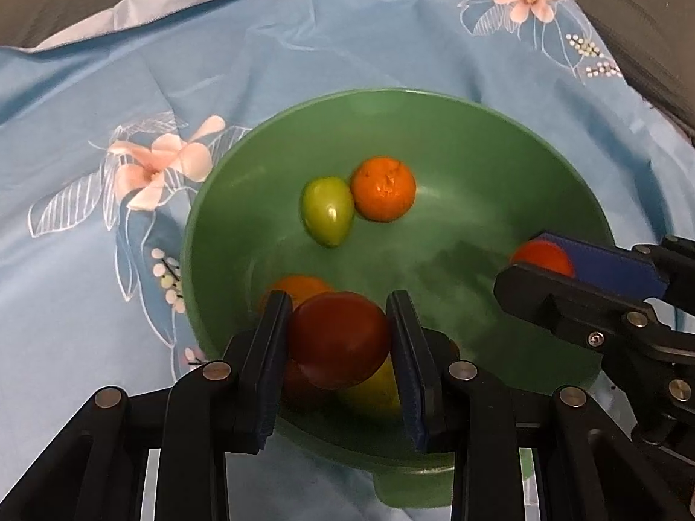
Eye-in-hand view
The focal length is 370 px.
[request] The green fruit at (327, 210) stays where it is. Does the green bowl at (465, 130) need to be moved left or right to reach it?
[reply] left
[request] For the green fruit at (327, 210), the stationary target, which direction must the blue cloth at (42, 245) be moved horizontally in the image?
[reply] right
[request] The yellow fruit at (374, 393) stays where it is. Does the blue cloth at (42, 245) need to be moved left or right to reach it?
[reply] right
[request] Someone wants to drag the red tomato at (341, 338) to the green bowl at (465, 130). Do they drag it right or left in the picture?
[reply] right
